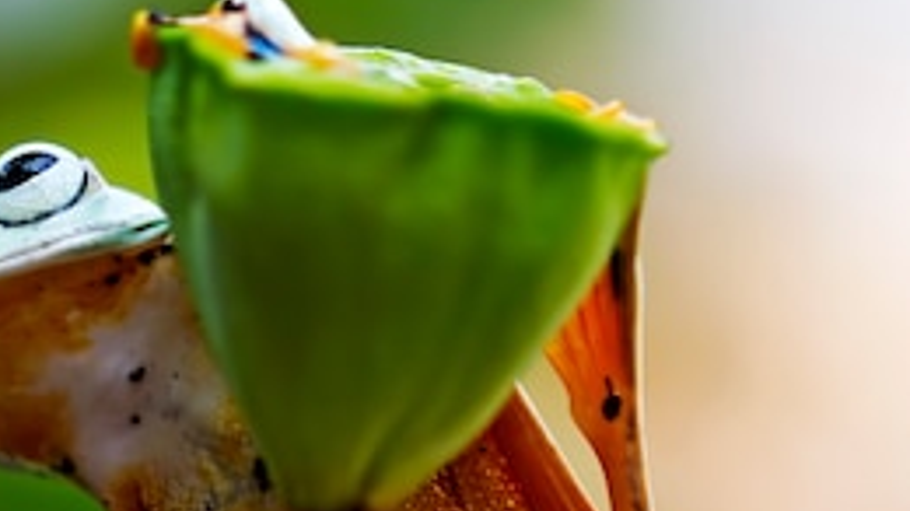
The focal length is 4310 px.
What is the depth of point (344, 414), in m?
0.46
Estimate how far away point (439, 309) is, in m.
0.46
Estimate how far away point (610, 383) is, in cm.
53.3
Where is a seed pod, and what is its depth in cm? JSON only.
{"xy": [372, 236], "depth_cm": 45.0}
